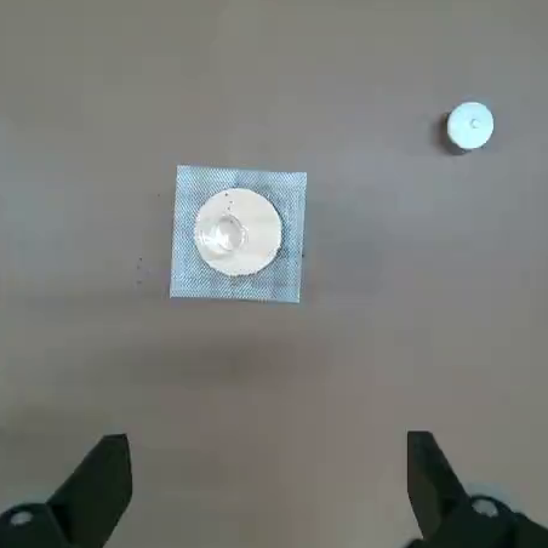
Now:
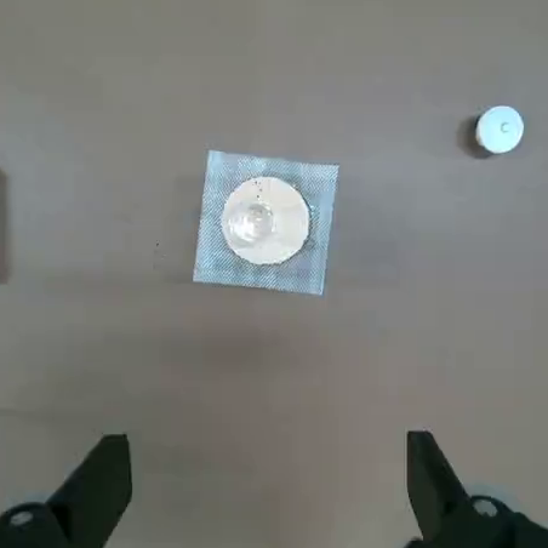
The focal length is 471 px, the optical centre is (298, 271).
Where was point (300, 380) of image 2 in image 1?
[288, 388]
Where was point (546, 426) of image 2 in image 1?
[538, 419]
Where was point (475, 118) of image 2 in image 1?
[445, 115]
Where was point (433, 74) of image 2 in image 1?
[400, 75]
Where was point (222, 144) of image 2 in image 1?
[191, 159]
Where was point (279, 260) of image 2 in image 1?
[254, 270]
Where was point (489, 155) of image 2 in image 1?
[461, 152]
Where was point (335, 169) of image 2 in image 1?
[303, 176]
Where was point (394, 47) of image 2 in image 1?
[360, 52]
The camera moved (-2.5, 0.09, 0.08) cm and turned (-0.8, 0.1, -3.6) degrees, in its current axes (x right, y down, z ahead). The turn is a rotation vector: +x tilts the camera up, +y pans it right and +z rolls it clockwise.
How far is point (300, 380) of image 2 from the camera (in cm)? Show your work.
Same point in image 1: (288, 388)
Lens distortion: small
Without the rotation = (288, 388) rotated by (0.8, -0.1, 3.6) degrees = (280, 380)
Shift in x = 280 - 300 = -20 px
Pixels from centre = 280 - 298 = -18 px
Depth = (focal length * move right - pixels from centre * move ahead) / shift = (471 * (-2.5) - (-18) * 0.08) / (-20) = (-1177.5 - (-1.44)) / (-20) = -1176.06 / (-20) = 58.8 cm
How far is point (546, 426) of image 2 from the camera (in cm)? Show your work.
Same point in image 1: (538, 419)
Lens distortion: small
Without the rotation = (538, 419) rotated by (0.8, -0.1, 3.6) degrees = (526, 426)
Shift in x = 526 - 546 = -20 px
Pixels from centre = 526 - 298 = 228 px
Depth = (focal length * move right - pixels from centre * move ahead) / shift = (471 * (-2.5) - 228 * 0.08) / (-20) = (-1177.5 - 18.24) / (-20) = -1195.74 / (-20) = 59.8 cm
